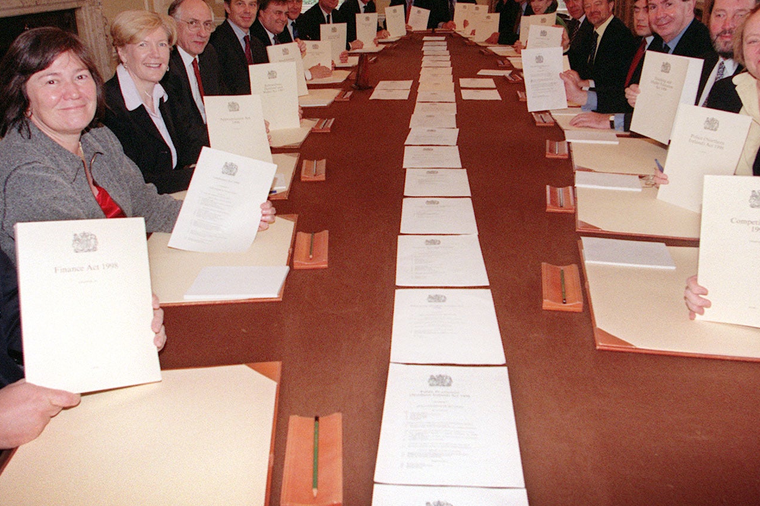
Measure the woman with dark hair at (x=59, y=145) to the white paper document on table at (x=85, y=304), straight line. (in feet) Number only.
2.1
